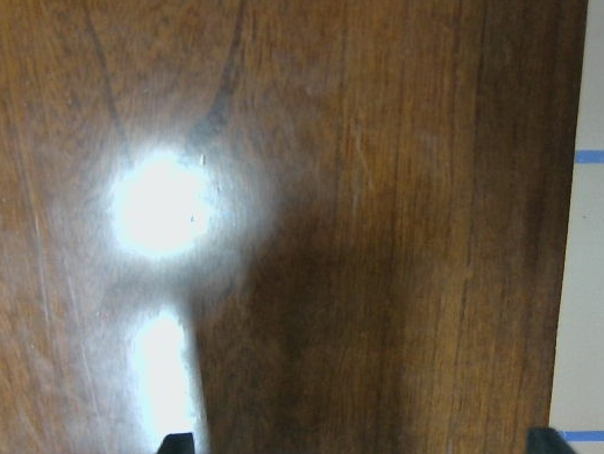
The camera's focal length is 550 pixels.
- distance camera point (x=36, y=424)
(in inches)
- 8.5 inches
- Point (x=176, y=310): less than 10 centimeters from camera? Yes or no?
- No
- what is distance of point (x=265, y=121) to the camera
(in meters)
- 0.192 meters
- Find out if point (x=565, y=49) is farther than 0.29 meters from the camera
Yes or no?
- No
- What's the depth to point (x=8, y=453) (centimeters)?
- 21.7 centimeters
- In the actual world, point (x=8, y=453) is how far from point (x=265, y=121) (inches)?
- 6.5 inches
